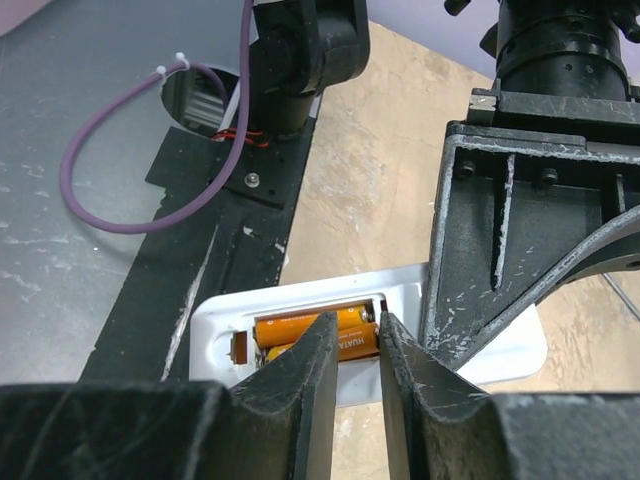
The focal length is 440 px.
**Question:** Would you say the point at <436, 40> or the point at <358, 353> is farther from the camera? Answer in a sentence.
**Answer:** The point at <436, 40> is farther.

**Question:** The remote at <224, 322> and the point at <556, 300>: how much farther off is the second one in centimeters? Tell me briefly.
**Answer:** About 29.2 centimeters further away.

**Question:** what's the real distance the point at <464, 287> to the remote at <224, 322>
Give it in centimeters. Tell me briefly.
**Answer:** Approximately 9.0 centimeters.

**Question:** Where along the depth axis is the point at <464, 287>, counting from the camera in centimeters? Tell me briefly.
**Answer:** Maybe 14.6 centimeters.

**Question:** What distance is the point at <331, 82> from the camera at in centimeters? Answer in a sentence.
**Answer:** It's roughly 35.6 centimeters from the lens.

